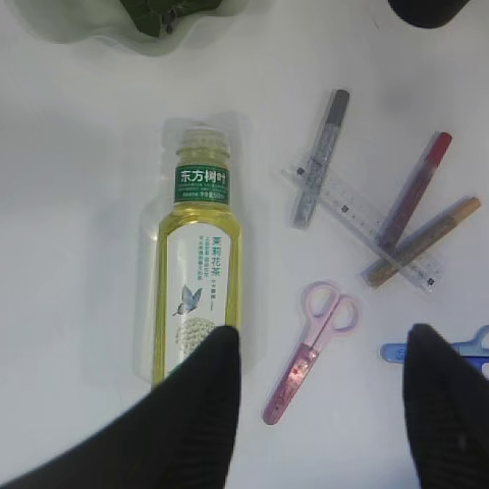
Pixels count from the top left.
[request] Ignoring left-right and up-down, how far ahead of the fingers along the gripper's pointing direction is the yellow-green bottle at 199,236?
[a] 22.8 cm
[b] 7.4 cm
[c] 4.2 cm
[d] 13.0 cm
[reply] [a] 22.8 cm
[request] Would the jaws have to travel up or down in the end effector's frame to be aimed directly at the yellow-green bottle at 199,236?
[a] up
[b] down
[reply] [b] down
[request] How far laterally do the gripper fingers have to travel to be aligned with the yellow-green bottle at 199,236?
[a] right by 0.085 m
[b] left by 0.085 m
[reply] [b] left by 0.085 m
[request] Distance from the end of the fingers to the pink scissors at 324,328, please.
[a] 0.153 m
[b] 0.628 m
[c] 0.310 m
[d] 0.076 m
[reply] [c] 0.310 m
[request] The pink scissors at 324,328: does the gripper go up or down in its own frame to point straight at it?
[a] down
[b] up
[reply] [a] down
